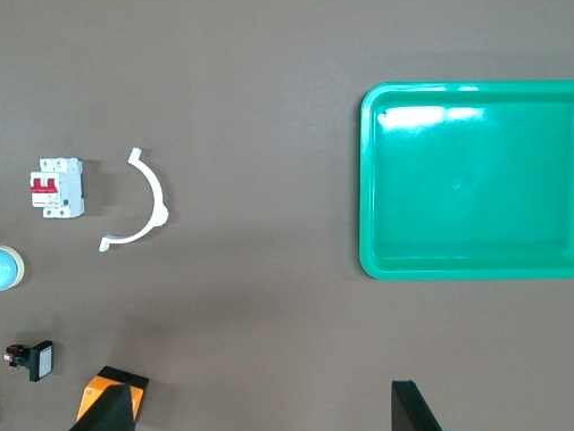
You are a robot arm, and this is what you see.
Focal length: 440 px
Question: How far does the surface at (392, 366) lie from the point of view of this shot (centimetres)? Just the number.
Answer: 64.3

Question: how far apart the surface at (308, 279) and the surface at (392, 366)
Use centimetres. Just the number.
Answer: 18.4

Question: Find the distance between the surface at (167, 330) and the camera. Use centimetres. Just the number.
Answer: 64.3

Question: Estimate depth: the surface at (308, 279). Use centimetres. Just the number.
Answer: 63.0

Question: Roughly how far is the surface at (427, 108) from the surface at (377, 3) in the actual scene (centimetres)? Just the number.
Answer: 15.2

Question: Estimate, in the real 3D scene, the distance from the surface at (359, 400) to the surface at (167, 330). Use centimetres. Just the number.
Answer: 30.6

